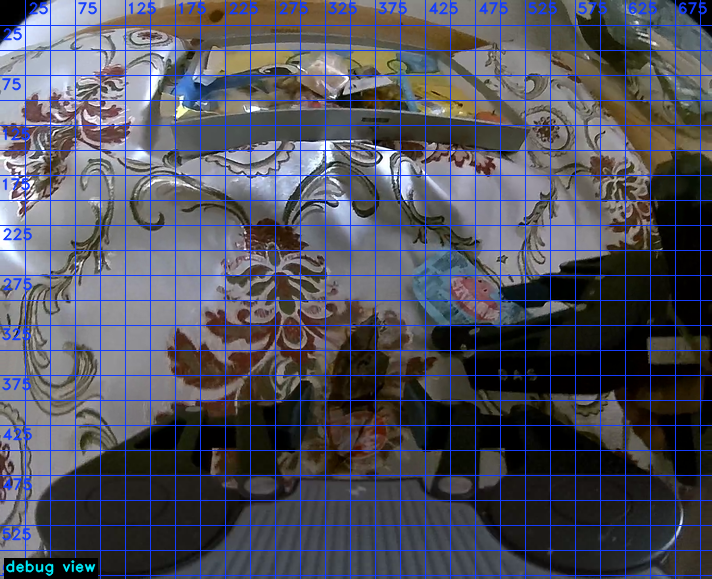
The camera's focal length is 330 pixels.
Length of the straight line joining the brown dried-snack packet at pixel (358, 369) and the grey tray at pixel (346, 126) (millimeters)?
202 millimetres
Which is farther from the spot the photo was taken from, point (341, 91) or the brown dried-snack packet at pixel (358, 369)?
Point (341, 91)
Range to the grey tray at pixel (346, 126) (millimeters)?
247 millimetres
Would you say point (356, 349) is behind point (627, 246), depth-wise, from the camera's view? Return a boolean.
False
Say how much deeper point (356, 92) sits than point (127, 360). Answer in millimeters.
116 millimetres
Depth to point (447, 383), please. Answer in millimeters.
189 millimetres
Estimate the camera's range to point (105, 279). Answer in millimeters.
163 millimetres
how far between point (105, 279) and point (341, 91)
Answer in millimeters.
233 millimetres
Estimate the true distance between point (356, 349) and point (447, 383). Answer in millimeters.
62 millimetres
